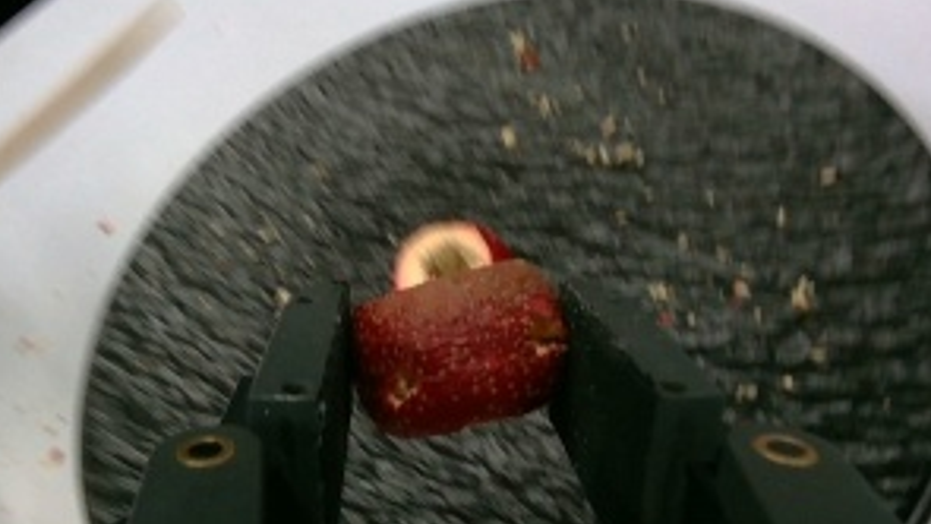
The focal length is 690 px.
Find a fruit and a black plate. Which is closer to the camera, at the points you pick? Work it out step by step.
Fruit: pixel (462, 336), depth ≈ 9.2 cm
Black plate: pixel (714, 165), depth ≈ 16.5 cm
Compare the depths: 9.2 < 16.5
Closer to the camera: fruit
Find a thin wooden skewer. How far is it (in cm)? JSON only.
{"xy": [134, 39], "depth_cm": 36.2}
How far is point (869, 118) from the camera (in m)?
0.15
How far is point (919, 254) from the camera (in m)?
0.13
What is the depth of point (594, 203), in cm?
17.6
